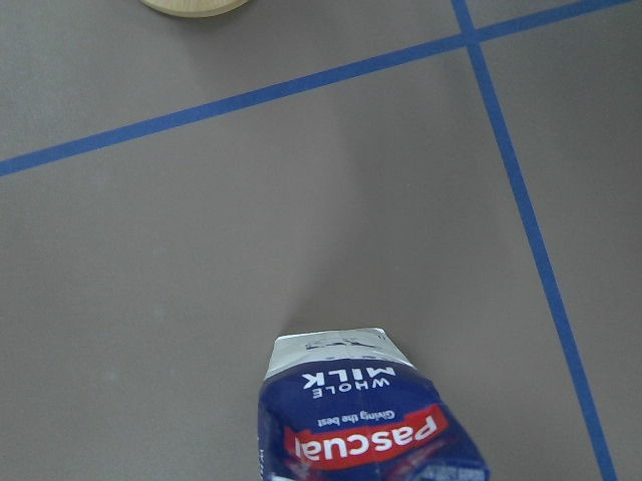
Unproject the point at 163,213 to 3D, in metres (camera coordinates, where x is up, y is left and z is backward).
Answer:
(0.020, 0.107, -0.315)

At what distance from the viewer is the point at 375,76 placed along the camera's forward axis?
0.324 metres

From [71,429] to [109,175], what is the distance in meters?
0.170

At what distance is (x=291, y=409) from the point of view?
18.9 centimetres

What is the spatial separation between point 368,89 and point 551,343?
21.6 centimetres

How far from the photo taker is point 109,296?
1.023 ft

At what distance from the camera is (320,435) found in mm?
178

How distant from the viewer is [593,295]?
1.062ft

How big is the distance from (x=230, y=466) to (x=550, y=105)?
33.1 cm

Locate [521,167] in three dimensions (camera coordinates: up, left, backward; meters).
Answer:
(0.053, -0.139, -0.326)

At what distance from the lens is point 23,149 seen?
0.314 metres

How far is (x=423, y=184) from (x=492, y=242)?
2.42 inches

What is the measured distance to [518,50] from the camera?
12.95 inches

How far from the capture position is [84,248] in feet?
1.025

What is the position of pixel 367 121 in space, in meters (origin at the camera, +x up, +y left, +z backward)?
(0.084, -0.032, -0.323)

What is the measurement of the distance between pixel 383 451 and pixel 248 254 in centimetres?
17.6

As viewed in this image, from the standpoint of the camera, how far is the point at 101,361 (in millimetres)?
310

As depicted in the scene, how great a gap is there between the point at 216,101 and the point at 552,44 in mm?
240
